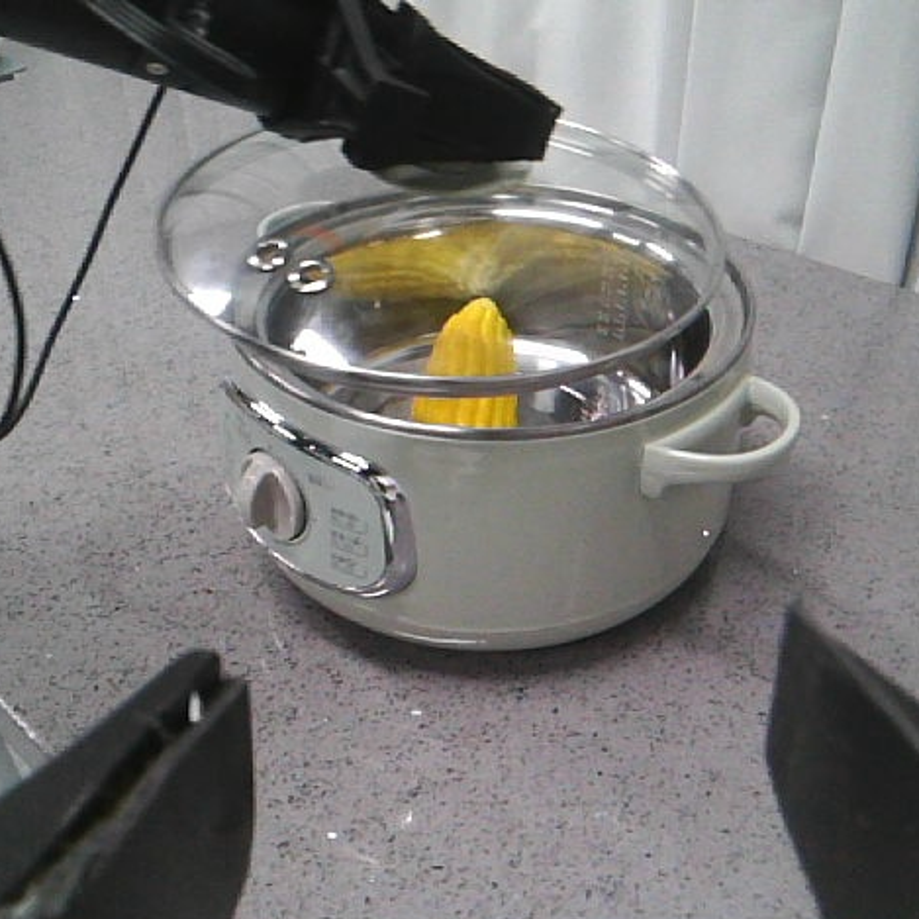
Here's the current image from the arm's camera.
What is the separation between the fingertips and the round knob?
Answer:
29.0 cm.
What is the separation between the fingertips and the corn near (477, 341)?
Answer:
37.8 cm.
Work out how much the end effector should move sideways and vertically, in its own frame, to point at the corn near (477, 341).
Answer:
1.0 cm to the left / 4.9 cm down.
